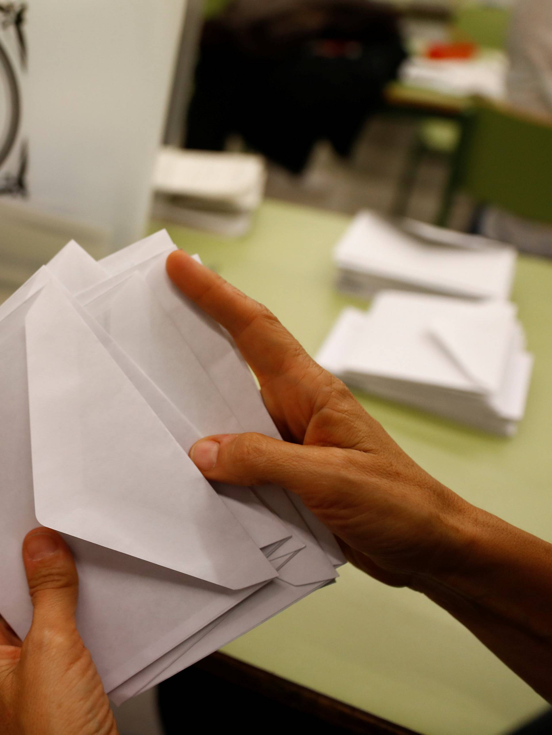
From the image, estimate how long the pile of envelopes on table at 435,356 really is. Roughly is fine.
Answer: 6 inches
